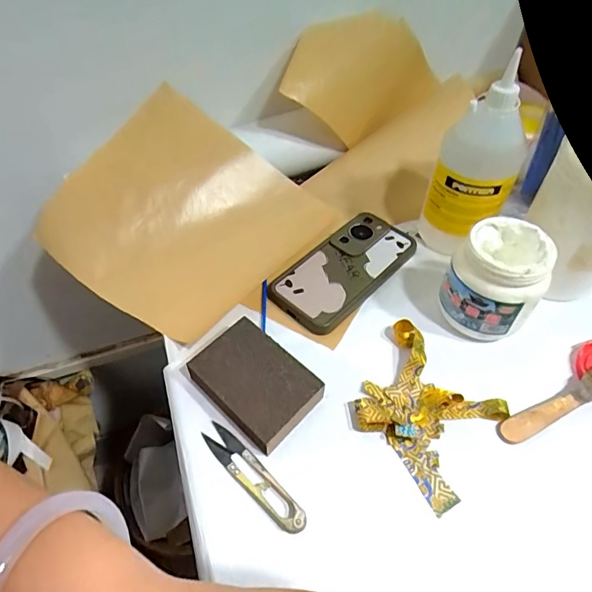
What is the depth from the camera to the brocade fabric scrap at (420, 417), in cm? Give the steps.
Opposite edges: (350, 407), (459, 500)
Actual size parallel to the image plane ≈ 11.6 cm
Size in the image = √((459 − 350)² + (500 − 407)²) = 143 px
Focal length ≈ 450 px
Distance from the camera = focal length × actual size ÷ size in the image = 450 × 11.6 ÷ 143 = 36.5 cm
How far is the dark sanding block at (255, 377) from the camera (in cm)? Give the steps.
Opposite edges: (214, 339), (299, 423)
Actual size parallel to the image plane ≈ 10.0 cm
Size in the image = √((299 − 214)² + (423 − 339)²) = 120 px
Distance from the camera = focal length × actual size ÷ size in the image = 450 × 10.0 ÷ 120 = 37.5 cm
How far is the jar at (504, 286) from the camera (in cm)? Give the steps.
Opposite edges: (535, 224), (457, 331)
Actual size parallel to the image plane ≈ 11.6 cm
Size in the image = √((535 − 457)² + (331 − 224)²) = 132 px
Distance from the camera = focal length × actual size ÷ size in the image = 450 × 11.6 ÷ 132 = 39.5 cm
